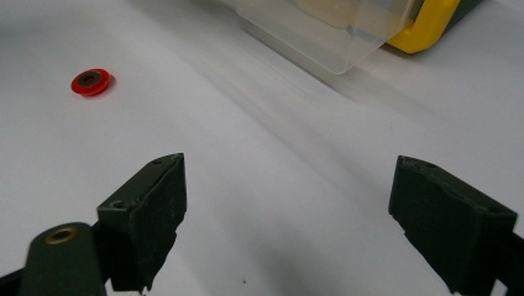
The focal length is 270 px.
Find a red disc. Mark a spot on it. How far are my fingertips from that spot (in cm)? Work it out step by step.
Where the fingertips would meet: pixel (282, 168), depth ≈ 11.2 cm
Red disc: pixel (89, 83), depth ≈ 21.3 cm
Ahead = object depth − fingertip depth = 21.3 − 11.2 = 10.1 cm
Right of the fingertips ≈ -14.6 cm
Down from the fingertips ≈ -6.1 cm
Total distance = √(ahead² + right² + down²) = √(10.1² + (-14.6)² + (-6.1)²) = 18.8 cm
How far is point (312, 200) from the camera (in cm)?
15.4
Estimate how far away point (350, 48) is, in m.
0.170
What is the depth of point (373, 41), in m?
0.185
